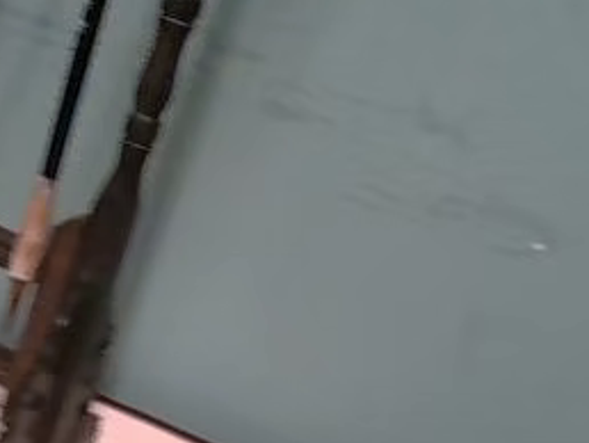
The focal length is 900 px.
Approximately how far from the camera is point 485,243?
0.390 m

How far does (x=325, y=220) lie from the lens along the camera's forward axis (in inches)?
15.81

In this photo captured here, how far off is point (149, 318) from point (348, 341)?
0.095 metres

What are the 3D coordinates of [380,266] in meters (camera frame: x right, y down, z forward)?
(0.037, 0.020, 0.401)

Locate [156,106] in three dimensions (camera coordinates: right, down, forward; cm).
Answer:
(-4.5, -3.7, 29.4)

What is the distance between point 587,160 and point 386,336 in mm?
110

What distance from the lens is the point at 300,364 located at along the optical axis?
41.6 centimetres

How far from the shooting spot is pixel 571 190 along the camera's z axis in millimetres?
379

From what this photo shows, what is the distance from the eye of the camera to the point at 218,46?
0.397 meters

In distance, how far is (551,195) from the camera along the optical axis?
0.381 metres

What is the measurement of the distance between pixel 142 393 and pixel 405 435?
128 mm

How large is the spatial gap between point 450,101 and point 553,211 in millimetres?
61

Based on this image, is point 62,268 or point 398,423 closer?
point 62,268

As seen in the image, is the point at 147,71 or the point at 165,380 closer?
the point at 147,71

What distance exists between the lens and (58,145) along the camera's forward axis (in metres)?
0.306

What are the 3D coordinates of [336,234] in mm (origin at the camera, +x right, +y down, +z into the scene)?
(18, 6, 402)

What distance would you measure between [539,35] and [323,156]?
97 mm

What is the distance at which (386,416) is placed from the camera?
0.412 m

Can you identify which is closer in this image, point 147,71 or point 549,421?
point 147,71

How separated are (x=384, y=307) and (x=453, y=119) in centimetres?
8.5

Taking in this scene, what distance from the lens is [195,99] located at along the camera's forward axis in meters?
0.403
